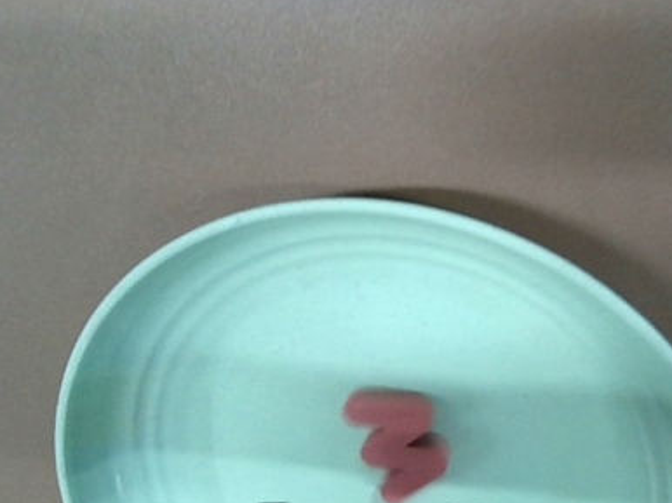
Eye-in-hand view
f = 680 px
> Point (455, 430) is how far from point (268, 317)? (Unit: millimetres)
64 millimetres
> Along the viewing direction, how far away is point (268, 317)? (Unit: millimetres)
198 millimetres
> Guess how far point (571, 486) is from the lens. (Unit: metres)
0.186 metres
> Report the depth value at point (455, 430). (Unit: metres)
0.192 metres
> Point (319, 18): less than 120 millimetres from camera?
no
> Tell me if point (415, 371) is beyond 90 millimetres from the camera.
yes
